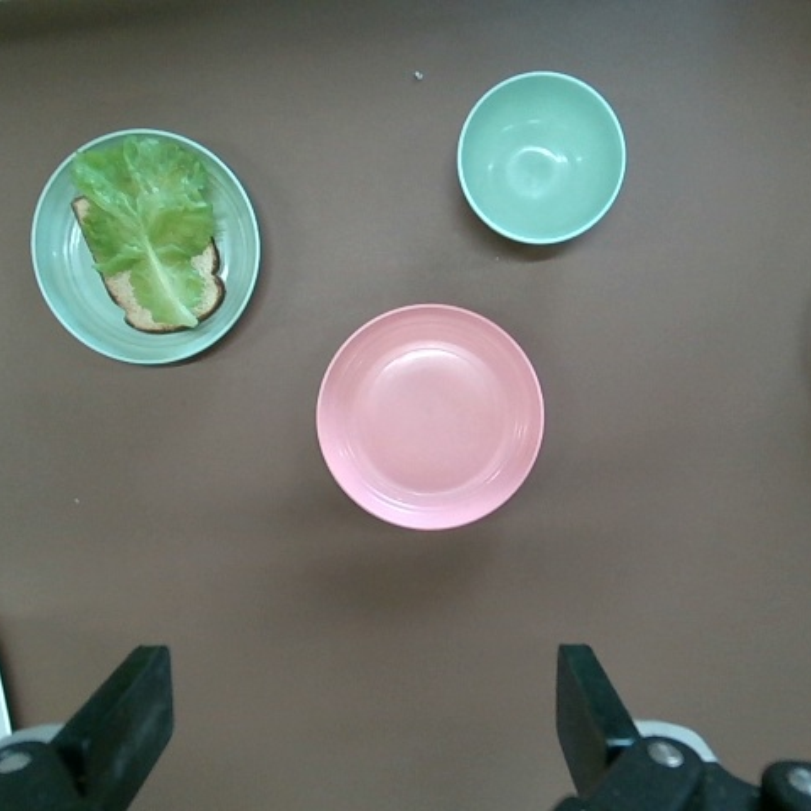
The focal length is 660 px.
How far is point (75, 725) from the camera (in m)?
0.116
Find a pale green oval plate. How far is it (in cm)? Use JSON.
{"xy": [73, 291], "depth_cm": 57.9}
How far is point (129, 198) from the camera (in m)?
0.553
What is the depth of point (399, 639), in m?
0.614
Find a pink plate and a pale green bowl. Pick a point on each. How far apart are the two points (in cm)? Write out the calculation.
Pink plate: pixel (429, 413), depth ≈ 58.6 cm
Pale green bowl: pixel (543, 151), depth ≈ 55.9 cm
Offset across the image ≈ 24.4 cm
Depth offset = 58.6 − 55.9 = 2.7 cm
Total distance = √(offset across the image² + depth offset²) = √(24.4² + 2.7²) = 24.5 cm
